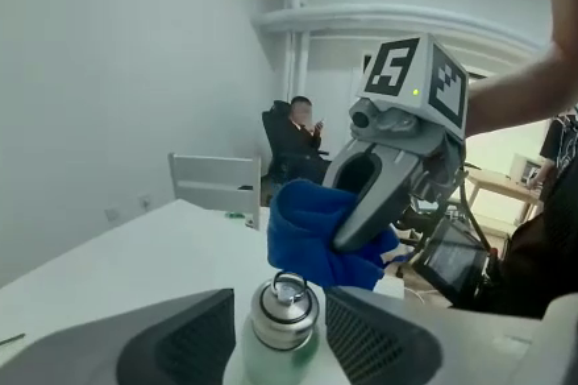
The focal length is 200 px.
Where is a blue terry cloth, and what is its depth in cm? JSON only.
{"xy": [307, 212], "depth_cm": 16.6}
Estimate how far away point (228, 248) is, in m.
0.378
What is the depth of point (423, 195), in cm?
15.1
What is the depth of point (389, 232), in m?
0.169
